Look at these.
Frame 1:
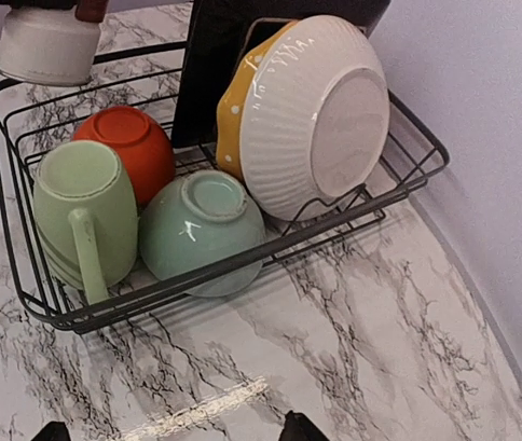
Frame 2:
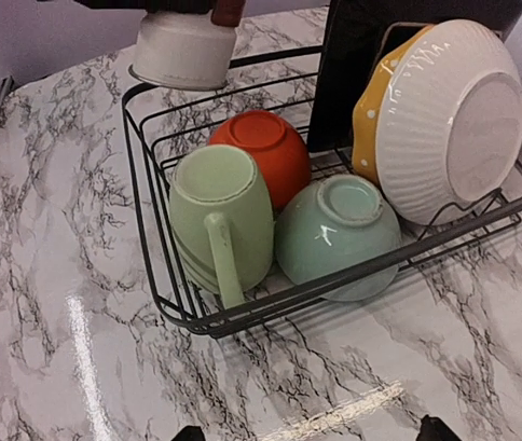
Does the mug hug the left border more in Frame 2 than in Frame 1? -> no
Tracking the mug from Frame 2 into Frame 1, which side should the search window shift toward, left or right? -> left
